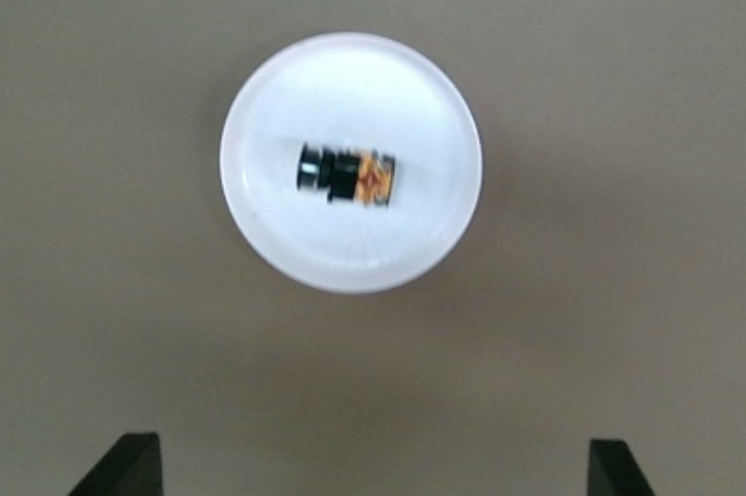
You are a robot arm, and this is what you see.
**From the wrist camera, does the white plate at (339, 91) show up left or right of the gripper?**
left

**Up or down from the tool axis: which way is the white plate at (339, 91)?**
up

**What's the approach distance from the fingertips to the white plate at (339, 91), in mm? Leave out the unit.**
360

